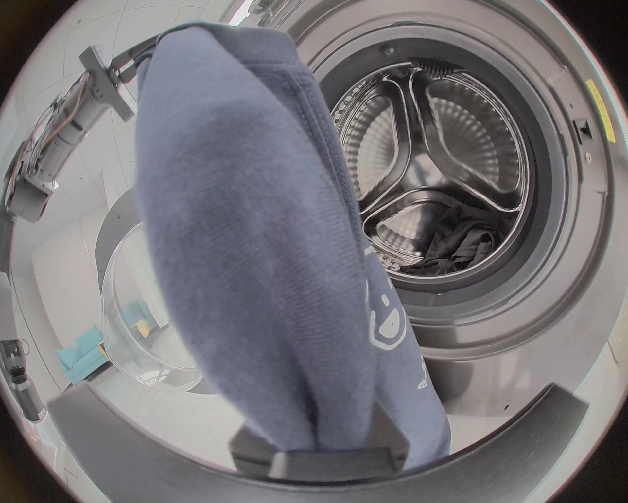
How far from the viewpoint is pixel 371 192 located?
17.63 inches

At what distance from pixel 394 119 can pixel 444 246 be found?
319 millimetres

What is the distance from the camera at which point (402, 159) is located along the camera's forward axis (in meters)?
0.345

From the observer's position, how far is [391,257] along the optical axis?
1.560ft

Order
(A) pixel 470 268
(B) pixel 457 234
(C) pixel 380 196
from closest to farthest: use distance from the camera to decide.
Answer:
(A) pixel 470 268 < (B) pixel 457 234 < (C) pixel 380 196

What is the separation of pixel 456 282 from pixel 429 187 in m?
0.256

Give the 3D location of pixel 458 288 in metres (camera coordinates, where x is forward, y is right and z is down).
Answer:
(0.173, 0.183, 0.049)

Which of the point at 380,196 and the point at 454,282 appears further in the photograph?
the point at 380,196

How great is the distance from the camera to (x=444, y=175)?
11.84 inches

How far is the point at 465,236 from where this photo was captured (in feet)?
0.751

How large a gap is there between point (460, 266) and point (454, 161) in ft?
0.787

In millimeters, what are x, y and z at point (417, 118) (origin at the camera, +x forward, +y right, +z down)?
(287, 233, -300)

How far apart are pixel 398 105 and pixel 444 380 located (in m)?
0.576

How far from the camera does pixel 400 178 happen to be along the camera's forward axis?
1.205ft

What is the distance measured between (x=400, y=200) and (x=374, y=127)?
0.201 meters

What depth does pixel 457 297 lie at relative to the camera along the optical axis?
163mm

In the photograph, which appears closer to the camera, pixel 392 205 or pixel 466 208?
pixel 466 208

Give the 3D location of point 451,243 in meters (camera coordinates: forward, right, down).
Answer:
(0.247, 0.238, -0.013)

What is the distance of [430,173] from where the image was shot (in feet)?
1.045

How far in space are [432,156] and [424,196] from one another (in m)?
0.097

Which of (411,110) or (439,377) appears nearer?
(439,377)

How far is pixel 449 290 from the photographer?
18.2cm

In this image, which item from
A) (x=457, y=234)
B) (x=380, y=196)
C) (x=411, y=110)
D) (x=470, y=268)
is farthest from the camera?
(x=380, y=196)
